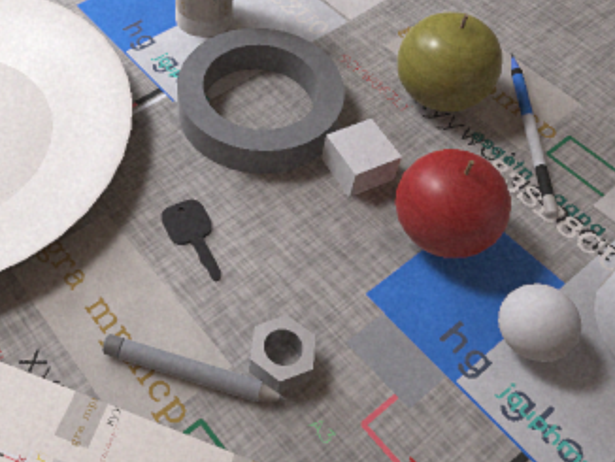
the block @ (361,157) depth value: 0.471 m
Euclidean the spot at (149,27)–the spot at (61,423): 0.296 m
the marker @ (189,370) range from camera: 0.398 m
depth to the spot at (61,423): 0.384 m
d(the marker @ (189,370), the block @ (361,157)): 0.167 m
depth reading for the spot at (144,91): 0.510 m
